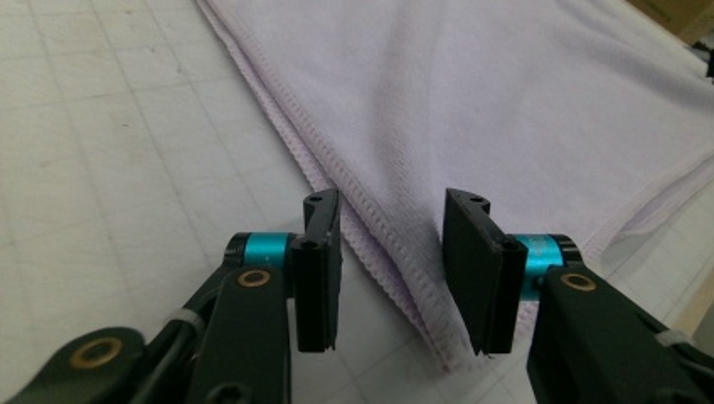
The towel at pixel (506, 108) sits 0.187 m from the camera.
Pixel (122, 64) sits 0.135 m from the camera.
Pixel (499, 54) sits 0.214 m from the camera.
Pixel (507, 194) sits 0.151 m from the camera.
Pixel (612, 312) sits 0.060 m from the camera.
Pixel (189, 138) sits 0.126 m from the camera.
